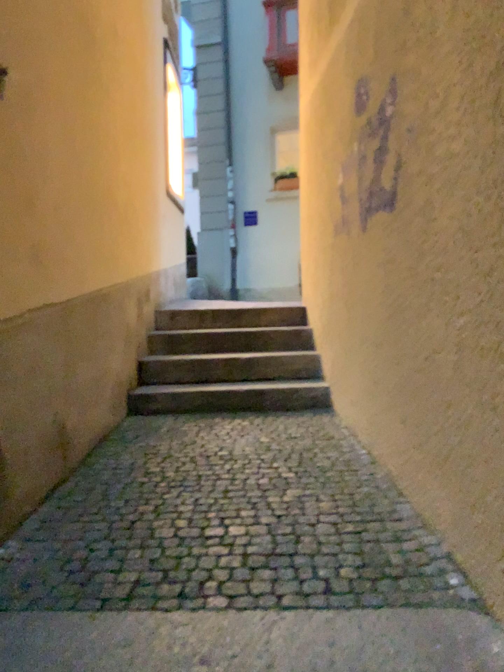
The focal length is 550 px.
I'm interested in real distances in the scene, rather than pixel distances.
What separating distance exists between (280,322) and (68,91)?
2.39 meters

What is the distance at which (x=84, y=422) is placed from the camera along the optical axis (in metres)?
2.77

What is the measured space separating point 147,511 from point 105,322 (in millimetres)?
1515

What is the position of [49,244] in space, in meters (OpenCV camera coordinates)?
(-0.85, -0.36, 2.33)

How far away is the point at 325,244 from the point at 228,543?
191 cm

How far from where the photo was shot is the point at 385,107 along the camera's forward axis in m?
1.98

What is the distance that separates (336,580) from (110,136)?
9.35ft

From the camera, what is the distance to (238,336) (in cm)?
434

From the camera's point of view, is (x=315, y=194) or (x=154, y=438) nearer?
(x=154, y=438)

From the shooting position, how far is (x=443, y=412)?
1.53m

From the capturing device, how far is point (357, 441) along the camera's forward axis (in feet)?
9.11

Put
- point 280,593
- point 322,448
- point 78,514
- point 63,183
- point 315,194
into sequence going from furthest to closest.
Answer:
point 315,194 > point 322,448 > point 63,183 > point 78,514 > point 280,593

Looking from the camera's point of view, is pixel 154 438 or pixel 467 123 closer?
pixel 467 123

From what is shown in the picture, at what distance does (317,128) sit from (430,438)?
90.8 inches

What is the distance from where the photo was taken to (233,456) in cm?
267

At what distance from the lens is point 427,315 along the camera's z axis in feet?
5.37

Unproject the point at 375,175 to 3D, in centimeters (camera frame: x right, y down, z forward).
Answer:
(49, -60, 215)

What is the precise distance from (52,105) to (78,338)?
3.56ft

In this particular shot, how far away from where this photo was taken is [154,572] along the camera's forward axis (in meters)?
1.60

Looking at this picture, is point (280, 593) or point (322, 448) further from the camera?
point (322, 448)

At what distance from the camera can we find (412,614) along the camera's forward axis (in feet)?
4.55

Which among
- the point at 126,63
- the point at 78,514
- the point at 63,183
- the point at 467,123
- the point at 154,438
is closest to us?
the point at 467,123

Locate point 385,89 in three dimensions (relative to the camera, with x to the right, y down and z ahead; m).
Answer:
(0.49, -0.86, 1.98)
